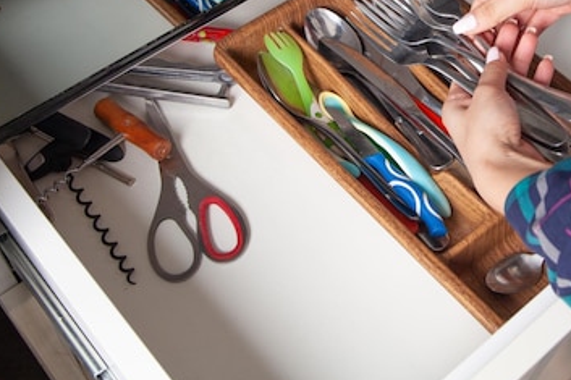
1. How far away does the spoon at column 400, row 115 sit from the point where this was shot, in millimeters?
925 millimeters.
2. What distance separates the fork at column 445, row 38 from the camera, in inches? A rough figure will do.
38 inches.
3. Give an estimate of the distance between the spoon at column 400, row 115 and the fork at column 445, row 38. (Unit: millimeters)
73 millimeters.
